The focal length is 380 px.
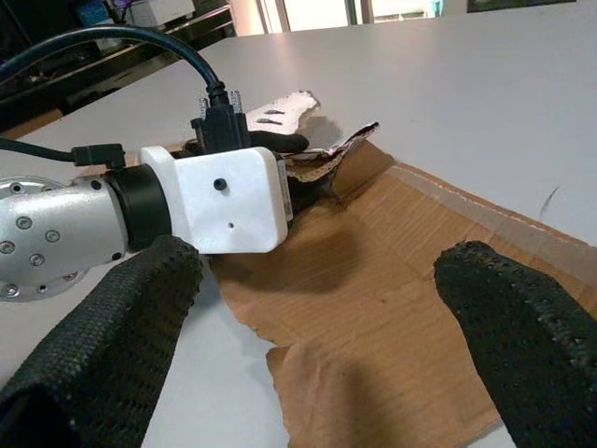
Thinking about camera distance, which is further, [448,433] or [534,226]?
[534,226]

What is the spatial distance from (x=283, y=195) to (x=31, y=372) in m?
0.131

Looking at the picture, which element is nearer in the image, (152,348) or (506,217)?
(152,348)

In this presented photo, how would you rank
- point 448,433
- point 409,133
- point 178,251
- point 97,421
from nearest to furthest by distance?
1. point 97,421
2. point 178,251
3. point 448,433
4. point 409,133

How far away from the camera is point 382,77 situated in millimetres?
423

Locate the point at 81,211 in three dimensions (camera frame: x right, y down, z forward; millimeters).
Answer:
(-100, -4, 176)

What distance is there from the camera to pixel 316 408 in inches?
5.78

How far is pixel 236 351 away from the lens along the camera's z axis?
182 mm

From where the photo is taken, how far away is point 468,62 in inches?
15.55

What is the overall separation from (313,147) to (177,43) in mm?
178

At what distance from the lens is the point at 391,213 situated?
0.736ft

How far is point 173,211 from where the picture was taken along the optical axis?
0.191 metres

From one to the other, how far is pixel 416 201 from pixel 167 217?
14.1 centimetres

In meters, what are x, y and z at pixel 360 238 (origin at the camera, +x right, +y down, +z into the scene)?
(0.038, 0.010, 0.219)

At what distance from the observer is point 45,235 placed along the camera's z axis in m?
0.168

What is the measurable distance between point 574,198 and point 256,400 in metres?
0.196

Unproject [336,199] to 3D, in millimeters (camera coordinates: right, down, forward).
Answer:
(28, -15, 257)

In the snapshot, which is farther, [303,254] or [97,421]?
[303,254]

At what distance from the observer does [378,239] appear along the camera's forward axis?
0.213m

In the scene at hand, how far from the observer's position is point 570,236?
177mm

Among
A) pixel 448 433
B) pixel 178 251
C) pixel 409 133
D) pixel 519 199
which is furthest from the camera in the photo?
pixel 409 133

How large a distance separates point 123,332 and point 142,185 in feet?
0.463

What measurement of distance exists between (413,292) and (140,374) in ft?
0.452
